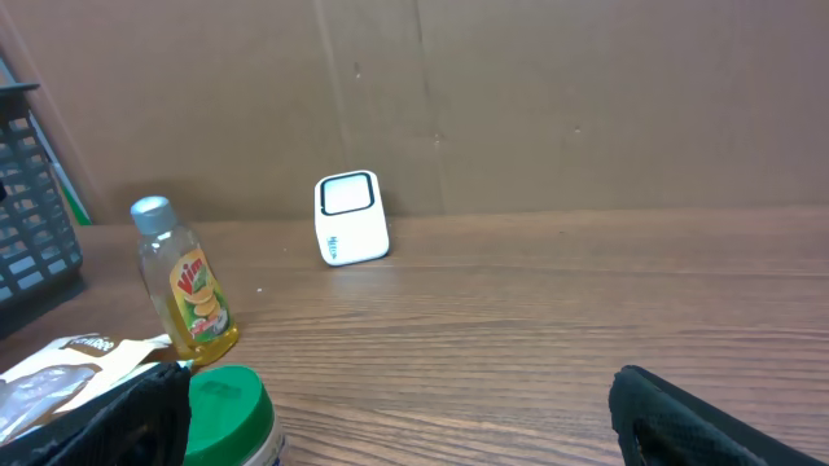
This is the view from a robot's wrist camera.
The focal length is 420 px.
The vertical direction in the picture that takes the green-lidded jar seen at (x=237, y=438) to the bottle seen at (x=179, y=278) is up.
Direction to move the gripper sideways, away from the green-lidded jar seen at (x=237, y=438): right.
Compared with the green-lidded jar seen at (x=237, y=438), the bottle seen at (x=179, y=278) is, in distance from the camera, farther.
